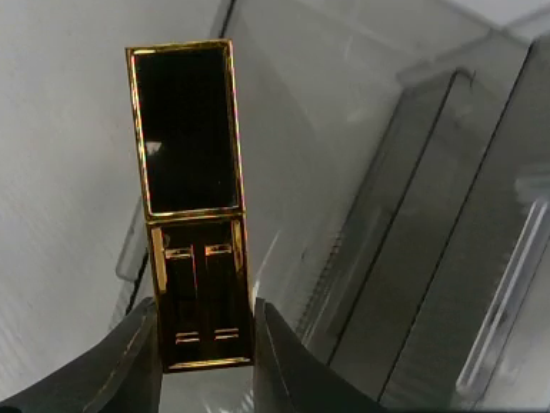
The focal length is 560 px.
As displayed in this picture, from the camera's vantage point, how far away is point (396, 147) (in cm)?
32.9

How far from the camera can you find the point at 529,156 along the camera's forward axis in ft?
0.755

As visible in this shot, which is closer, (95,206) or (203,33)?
(95,206)

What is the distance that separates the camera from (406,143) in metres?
0.322

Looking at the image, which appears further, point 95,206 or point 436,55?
point 436,55

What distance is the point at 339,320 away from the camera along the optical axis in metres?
0.311

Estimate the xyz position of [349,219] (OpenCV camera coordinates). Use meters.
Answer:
(0.044, 0.008, 0.341)

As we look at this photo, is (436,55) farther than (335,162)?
Yes

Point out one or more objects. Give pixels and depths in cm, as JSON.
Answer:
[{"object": "lipstick", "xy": [186, 170], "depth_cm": 12.2}, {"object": "box", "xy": [376, 113], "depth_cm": 34.8}]

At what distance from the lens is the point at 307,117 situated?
0.334 meters

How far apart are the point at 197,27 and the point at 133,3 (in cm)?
3.6

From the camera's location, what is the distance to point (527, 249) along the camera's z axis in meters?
0.207

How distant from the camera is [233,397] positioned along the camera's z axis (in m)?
0.315

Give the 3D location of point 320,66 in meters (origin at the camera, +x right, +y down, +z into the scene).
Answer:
(0.026, -0.081, 0.337)

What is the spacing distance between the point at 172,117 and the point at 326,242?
22.6 centimetres

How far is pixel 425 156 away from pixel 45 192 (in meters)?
0.198

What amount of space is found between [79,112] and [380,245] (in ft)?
0.569

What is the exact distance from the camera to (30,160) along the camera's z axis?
282 millimetres
